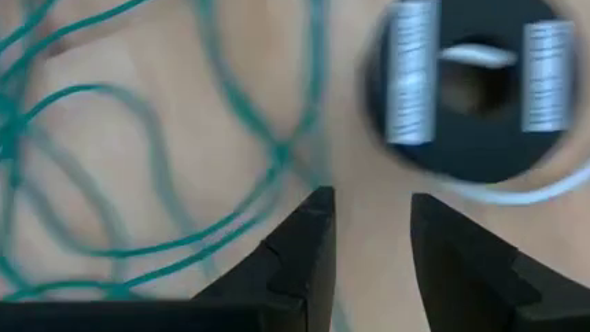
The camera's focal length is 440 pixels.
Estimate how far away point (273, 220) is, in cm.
16.9
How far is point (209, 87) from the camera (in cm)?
16.8
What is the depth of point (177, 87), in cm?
16.8
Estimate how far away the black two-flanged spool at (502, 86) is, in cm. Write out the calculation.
True size ~ 6.5 cm
Opposite edges: (377, 35), (573, 115)
Size in pixels = sqrt((573 - 377)**2 + (115 - 35)**2) = 212 px
Distance = focal length * true size / size in pixels = 440 * 6.5 / 212 = 13.5 cm
